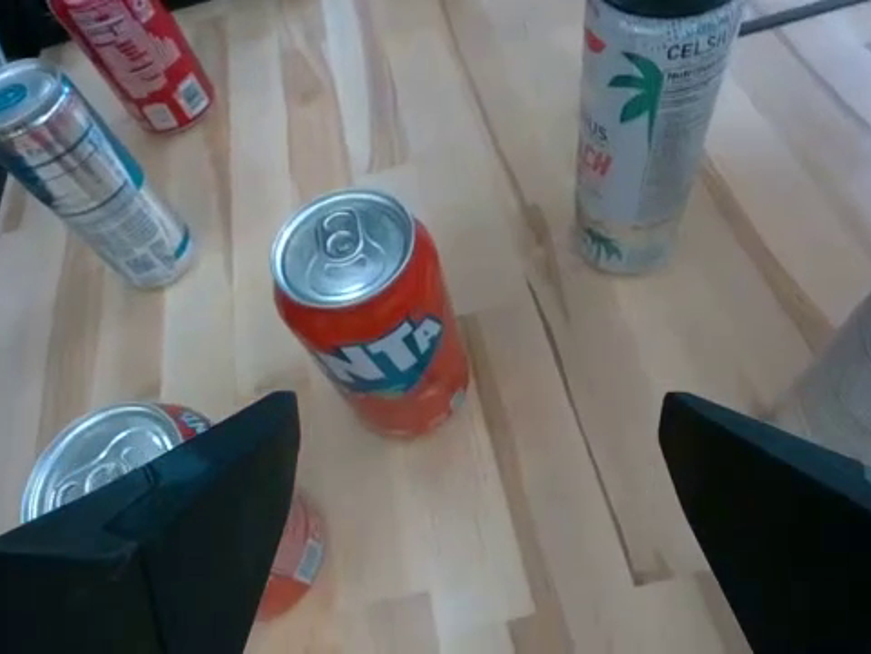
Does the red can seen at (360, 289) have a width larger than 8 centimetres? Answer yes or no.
No
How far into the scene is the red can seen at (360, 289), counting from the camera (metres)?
It's 0.20 metres away.
